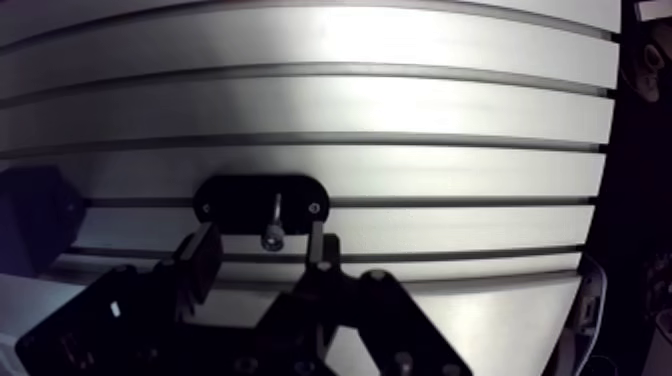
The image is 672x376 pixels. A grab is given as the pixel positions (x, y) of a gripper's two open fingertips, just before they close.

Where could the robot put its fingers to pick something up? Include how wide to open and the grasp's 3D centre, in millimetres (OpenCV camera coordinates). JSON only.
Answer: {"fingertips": [[252, 217], [301, 216]], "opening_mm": 35, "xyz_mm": [-39, 13, 269]}

